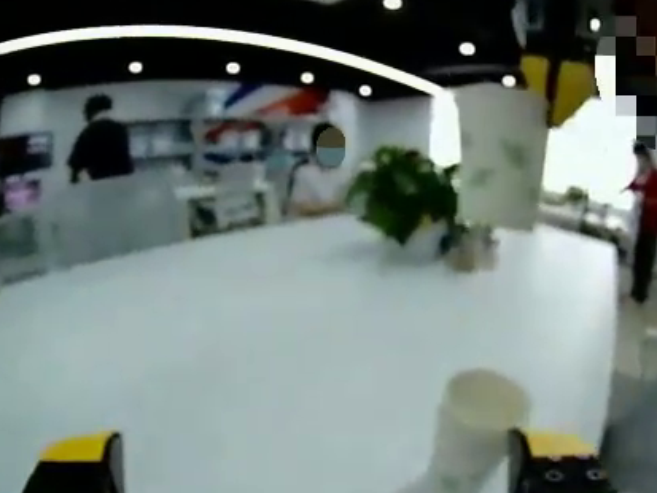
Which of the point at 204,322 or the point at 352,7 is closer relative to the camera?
the point at 204,322

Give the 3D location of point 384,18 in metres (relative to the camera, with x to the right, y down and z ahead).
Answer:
(0.764, -3.020, 3.690)

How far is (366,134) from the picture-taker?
6.98 metres

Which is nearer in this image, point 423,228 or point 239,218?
point 423,228

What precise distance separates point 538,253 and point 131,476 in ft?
4.32

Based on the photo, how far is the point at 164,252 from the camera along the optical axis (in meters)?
0.99

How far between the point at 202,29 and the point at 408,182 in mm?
3555

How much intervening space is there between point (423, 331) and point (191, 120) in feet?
17.37

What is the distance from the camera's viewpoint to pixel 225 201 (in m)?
2.86

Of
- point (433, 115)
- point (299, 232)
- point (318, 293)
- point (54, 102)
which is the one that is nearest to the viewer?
point (318, 293)

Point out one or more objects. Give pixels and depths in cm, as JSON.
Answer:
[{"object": "white paper cup", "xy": [478, 422], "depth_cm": 19.7}, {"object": "potted plant", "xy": [398, 193], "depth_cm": 81.1}, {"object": "white table", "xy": [241, 361], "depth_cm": 43.7}]

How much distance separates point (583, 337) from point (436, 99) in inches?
247.11

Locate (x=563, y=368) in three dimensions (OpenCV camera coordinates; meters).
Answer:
(0.371, 0.172, 0.410)

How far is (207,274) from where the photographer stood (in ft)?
2.58

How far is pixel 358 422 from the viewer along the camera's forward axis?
329 millimetres

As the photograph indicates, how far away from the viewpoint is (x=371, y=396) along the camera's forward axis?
0.37 meters

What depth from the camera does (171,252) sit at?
980 millimetres

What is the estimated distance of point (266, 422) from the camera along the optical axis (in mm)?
325
